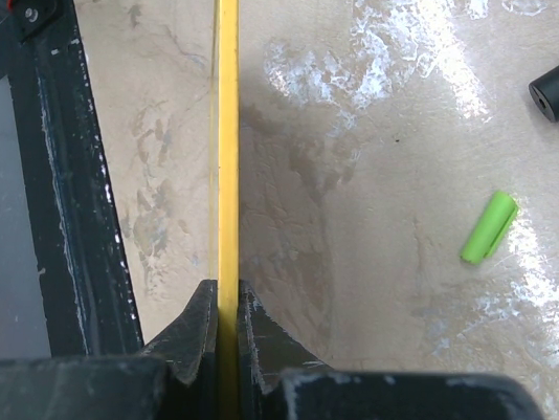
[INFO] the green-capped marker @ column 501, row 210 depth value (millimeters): 223
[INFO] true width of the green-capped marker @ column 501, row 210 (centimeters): 1.5
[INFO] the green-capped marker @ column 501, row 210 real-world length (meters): 0.041
